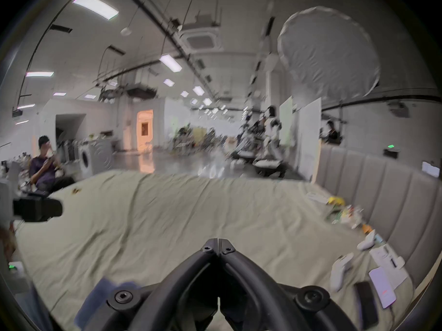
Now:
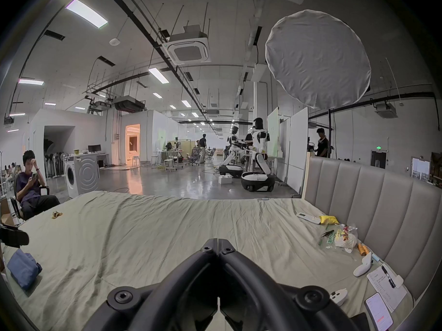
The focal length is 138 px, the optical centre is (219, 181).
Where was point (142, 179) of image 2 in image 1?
[155, 163]
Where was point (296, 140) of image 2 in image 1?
[308, 130]
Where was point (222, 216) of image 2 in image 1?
[238, 190]
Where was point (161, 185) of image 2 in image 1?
[173, 169]
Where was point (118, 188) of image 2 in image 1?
[134, 169]
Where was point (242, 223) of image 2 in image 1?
[257, 196]
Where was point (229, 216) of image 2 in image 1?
[244, 191]
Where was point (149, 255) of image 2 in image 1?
[174, 218]
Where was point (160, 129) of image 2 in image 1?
[172, 116]
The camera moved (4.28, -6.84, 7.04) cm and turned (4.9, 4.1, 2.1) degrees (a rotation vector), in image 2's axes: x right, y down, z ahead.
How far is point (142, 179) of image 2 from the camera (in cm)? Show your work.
Match in image 1: (155, 163)
Lens distortion: too large to triangulate
Depth by eye ≈ 378.4 cm
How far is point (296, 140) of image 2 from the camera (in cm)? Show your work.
Match in image 1: (308, 130)
Lens distortion: too large to triangulate
Depth by eye ≈ 264.7 cm
